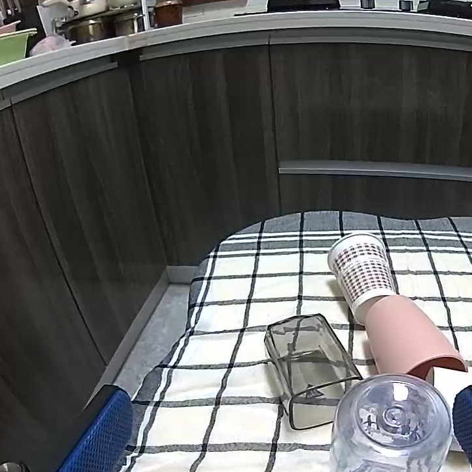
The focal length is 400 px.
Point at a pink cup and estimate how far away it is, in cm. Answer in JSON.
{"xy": [407, 344], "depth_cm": 32.9}
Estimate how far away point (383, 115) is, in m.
0.912
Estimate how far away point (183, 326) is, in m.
1.150
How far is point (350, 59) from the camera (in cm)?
83.8
